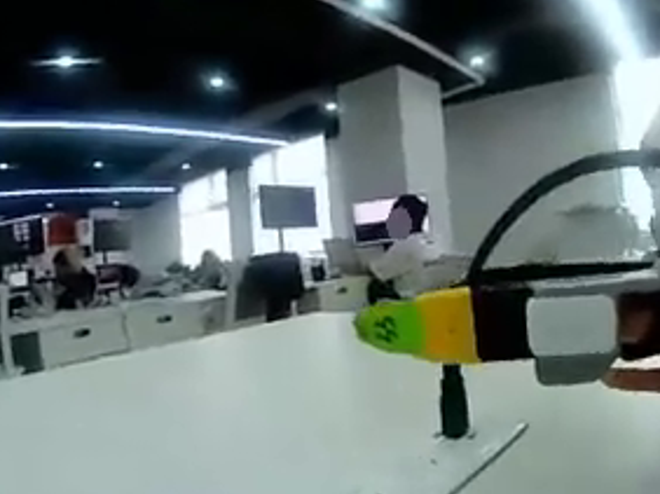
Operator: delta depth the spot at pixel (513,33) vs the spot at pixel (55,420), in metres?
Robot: 3.32
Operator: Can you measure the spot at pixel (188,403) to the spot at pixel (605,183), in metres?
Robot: 4.64
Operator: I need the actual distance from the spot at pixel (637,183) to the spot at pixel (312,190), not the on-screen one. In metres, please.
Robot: 2.94
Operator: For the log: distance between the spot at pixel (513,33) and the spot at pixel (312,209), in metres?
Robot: 2.26
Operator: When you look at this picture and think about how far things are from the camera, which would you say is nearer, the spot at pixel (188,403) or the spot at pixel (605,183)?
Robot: spot at pixel (188,403)
